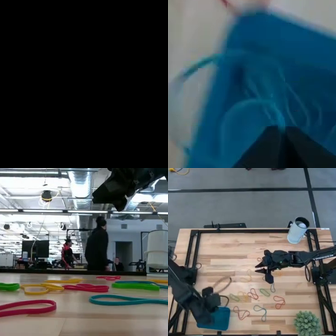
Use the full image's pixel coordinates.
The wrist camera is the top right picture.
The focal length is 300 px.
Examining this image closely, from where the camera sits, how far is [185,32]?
0.724 ft

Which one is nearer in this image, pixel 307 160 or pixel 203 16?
pixel 307 160

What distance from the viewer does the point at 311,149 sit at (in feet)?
0.277

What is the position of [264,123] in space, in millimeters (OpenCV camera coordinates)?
(10, 30, 225)

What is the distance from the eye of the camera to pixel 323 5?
230 millimetres

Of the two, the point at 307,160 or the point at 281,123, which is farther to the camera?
the point at 281,123

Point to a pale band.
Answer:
(193,100)

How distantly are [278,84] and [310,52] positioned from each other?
3.4 centimetres

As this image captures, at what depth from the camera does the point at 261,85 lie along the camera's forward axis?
0.224 m

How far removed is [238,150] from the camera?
0.222m

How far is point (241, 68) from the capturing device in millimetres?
223

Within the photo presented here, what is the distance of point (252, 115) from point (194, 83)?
0.050m

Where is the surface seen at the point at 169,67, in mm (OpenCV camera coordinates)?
(-61, -12, 220)

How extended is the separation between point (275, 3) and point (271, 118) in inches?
3.48

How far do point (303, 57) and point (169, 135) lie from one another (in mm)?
116

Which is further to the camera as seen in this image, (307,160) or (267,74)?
(267,74)

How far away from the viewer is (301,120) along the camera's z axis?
8.88 inches

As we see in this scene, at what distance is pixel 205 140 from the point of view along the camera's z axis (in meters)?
0.220
